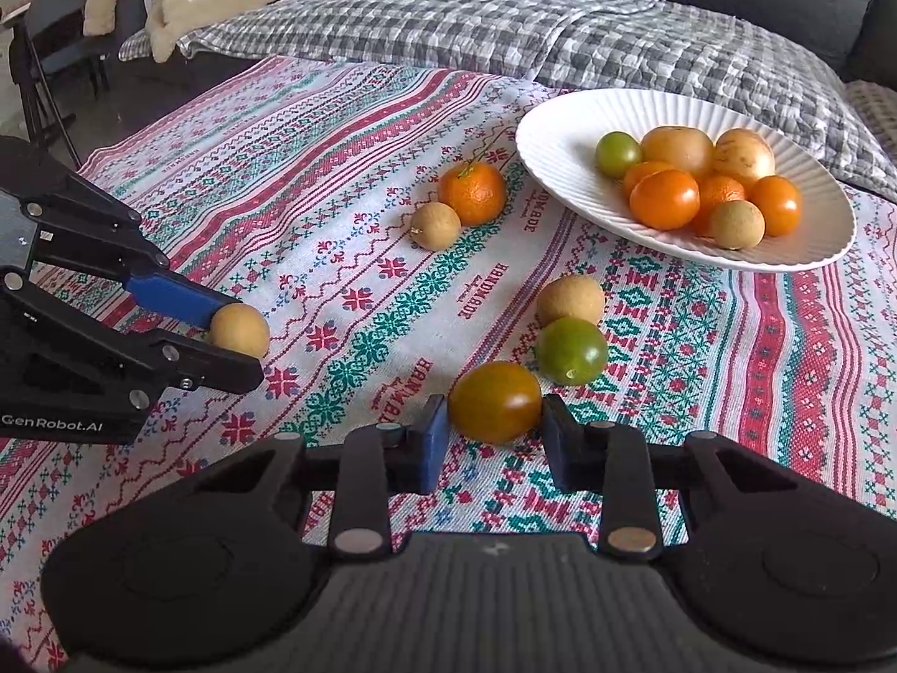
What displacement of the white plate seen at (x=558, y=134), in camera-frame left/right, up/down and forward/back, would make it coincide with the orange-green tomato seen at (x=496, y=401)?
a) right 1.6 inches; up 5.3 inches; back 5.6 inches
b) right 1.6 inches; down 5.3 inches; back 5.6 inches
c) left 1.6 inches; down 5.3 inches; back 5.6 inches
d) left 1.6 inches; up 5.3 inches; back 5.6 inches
c) left 1.6 inches; down 5.3 inches; back 5.6 inches
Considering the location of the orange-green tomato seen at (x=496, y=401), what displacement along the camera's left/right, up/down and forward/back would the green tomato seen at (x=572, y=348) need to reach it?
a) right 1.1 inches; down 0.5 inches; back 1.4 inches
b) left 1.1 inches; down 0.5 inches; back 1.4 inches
b) left 1.1 inches; down 0.5 inches; back 1.4 inches
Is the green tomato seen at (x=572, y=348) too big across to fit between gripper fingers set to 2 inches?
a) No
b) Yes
a) No
